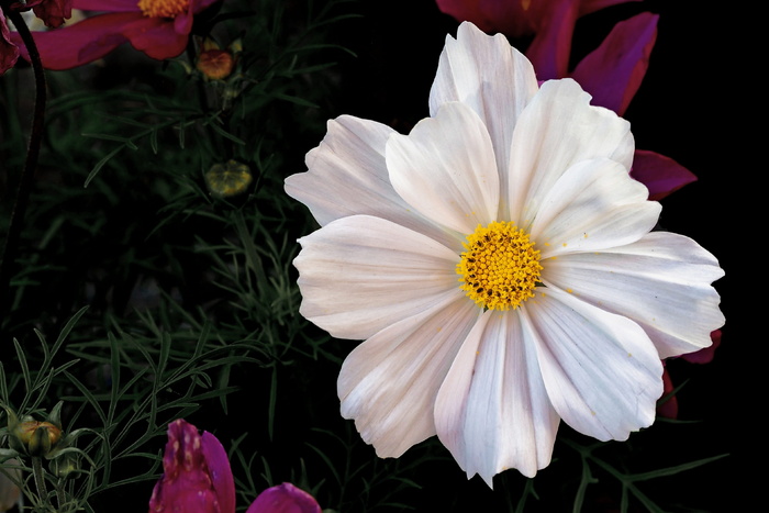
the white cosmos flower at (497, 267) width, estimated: 73 mm
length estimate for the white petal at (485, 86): 34 mm
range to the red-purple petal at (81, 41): 278 mm
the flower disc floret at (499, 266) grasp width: 15 mm
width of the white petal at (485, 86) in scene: 19 mm
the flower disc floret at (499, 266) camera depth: 237 mm
